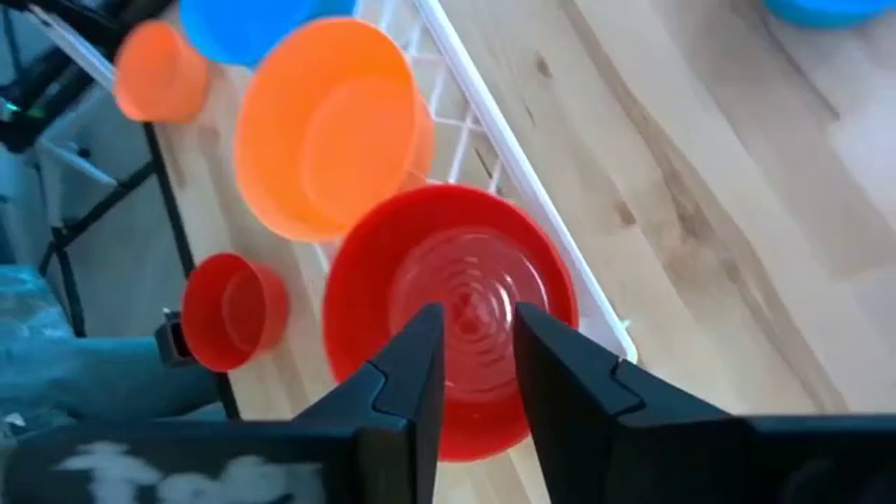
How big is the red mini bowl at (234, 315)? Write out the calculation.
True size ≈ 11.6 cm
Edge pixels: (235, 255), (235, 367)
Apparent size = 367 - 255 = 112 px
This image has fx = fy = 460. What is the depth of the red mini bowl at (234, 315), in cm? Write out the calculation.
Distance = focal length · true size / apparent size = 460 · 11.6 / 112 = 47.6 cm
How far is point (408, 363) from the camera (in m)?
0.074
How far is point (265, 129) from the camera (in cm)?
26.7
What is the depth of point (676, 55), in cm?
34.6
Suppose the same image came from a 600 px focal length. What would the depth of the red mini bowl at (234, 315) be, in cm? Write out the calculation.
Distance = focal length · true size / apparent size = 600 · 11.6 / 112 = 62.1 cm
